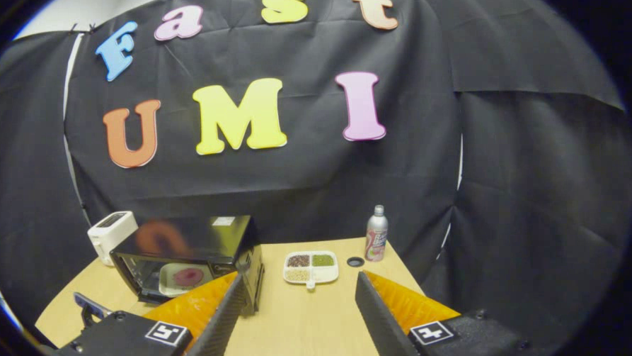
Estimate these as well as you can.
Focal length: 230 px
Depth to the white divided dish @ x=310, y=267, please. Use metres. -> 0.585
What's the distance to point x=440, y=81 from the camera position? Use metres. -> 0.733
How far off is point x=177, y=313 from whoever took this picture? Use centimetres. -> 7.9
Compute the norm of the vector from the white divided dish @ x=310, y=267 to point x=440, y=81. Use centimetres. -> 91.1
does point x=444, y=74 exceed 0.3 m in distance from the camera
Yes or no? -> yes
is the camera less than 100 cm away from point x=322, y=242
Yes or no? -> yes
